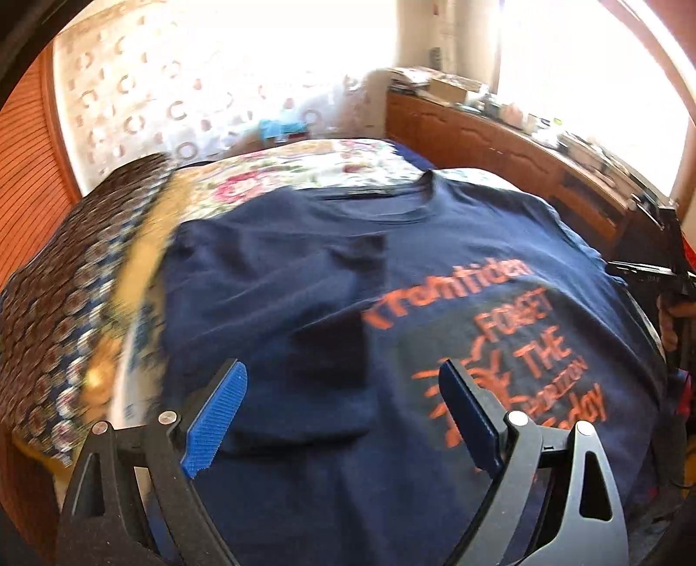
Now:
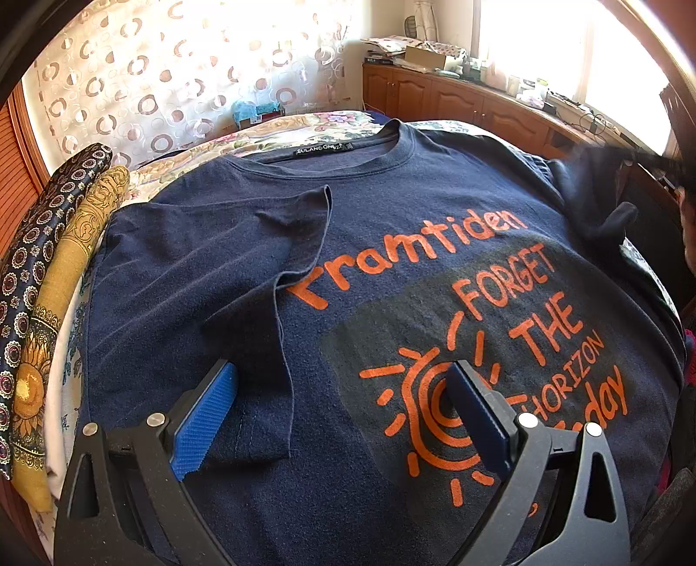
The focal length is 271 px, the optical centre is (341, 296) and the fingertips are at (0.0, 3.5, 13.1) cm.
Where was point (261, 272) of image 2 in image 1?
[339, 297]
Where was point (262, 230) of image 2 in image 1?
[332, 262]
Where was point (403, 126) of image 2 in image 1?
[436, 176]
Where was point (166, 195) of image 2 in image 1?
[234, 215]
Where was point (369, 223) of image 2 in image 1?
[415, 265]
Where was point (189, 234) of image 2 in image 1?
[264, 255]
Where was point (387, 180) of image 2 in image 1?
[426, 228]
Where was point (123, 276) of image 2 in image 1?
[202, 284]
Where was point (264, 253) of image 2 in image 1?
[338, 282]
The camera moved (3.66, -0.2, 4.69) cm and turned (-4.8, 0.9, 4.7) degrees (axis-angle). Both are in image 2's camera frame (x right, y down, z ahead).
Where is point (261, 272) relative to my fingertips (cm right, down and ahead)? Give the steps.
Match in image 1: (339, 297)
Lens distortion: small
Corrected for the turn = (339, 297) rotated by (4.8, -0.9, -4.7) degrees = (334, 275)
Shift in x = 334 - 261 = 73 px
Pixels from centre = 334 - 341 = -7 px
Depth = (focal length * move right - pixels from centre * move ahead) / shift = (271 * 3.66 - (-7) * 4.69) / 73 = (991.86 - (-32.83)) / 73 = 1024.69 / 73 = 14.0 cm
Right of the camera: about -4.3 cm
Down from the camera: about -1.2 cm
From the fingertips = (right, down, depth) - fingertips = (-4.3, -1.2, 14.0) - (0.0, 3.5, 13.1) = (-4.3, -4.7, 0.9) cm
Is that point where the fingertips would close? no
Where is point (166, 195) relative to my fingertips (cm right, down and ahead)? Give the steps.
Match in image 1: (234, 215)
Lens distortion: too large to triangulate
Estimated depth: about 18.9 cm
Right of the camera: about -15.4 cm
Down from the camera: about -8.9 cm
From the fingertips = (right, down, depth) - fingertips = (-15.4, -8.9, 18.9) - (0.0, 3.5, 13.1) = (-15.4, -12.4, 5.8) cm
Is that point where the fingertips would close? no
